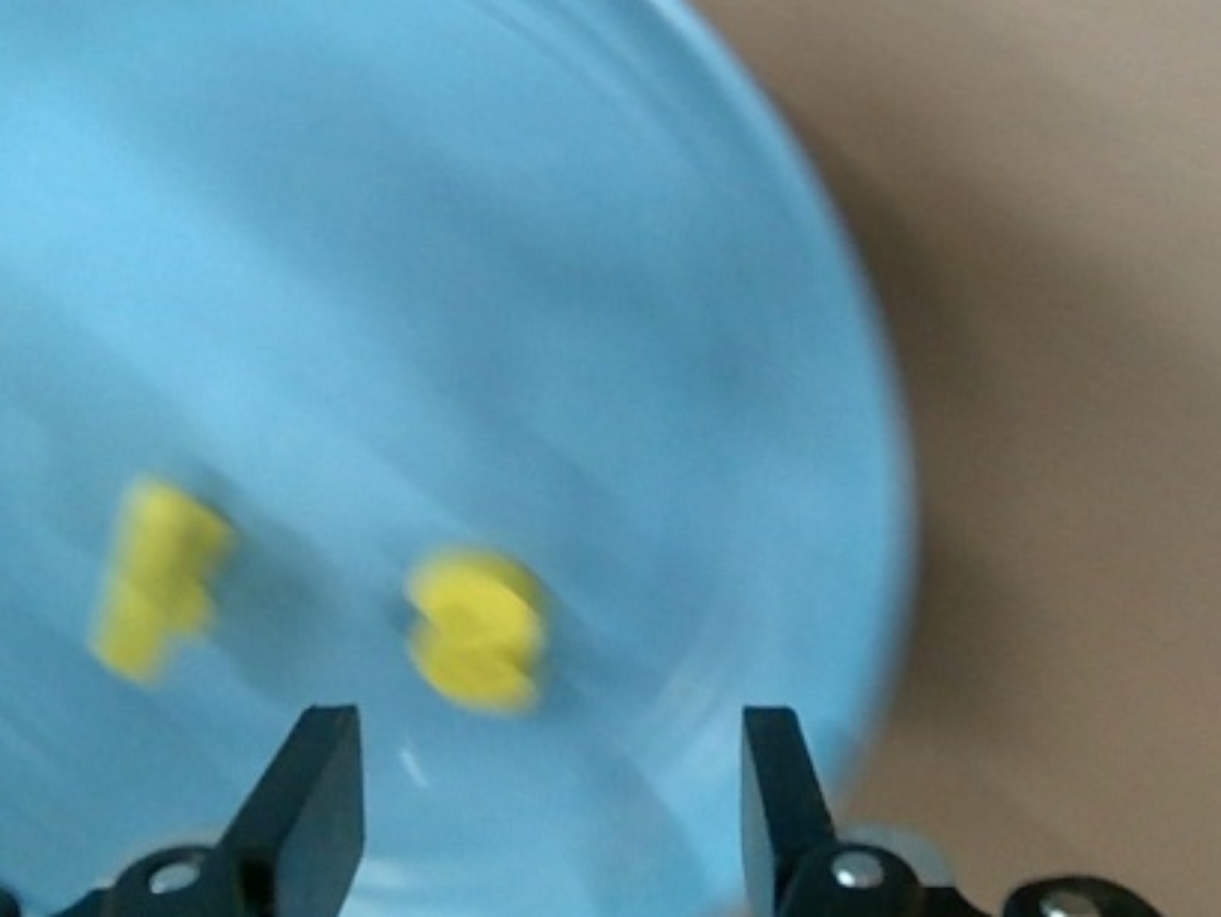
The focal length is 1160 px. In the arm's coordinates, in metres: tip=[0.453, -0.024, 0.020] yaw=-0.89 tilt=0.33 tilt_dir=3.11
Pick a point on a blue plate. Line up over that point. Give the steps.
Blue plate: at (171, 114)
Where the gripper would land: (589, 662)
Offset right in the picture ~ -0.063 m
Offset up in the picture ~ 0.087 m
Picture right, in the arm's axes = (cos(yaw), sin(yaw)) = (cos(-0.89), sin(-0.89)) = (0.629, -0.777)
Picture up, in the arm's axes = (-sin(yaw), cos(yaw)) = (0.777, 0.629)
Move = offset right * picture right + offset up * picture up = -0.063 * (0.629, -0.777) + 0.087 * (0.777, 0.629) = (0.028, 0.104) m
New position = tip + move = (0.453, -0.024) + (0.028, 0.104) = (0.481, 0.080) m
Distance to move = sqrt(0.028**2 + 0.104**2) = 0.108 m
Lined up before the move (within 0.02 m)? 0.108 >= 0.02, so no
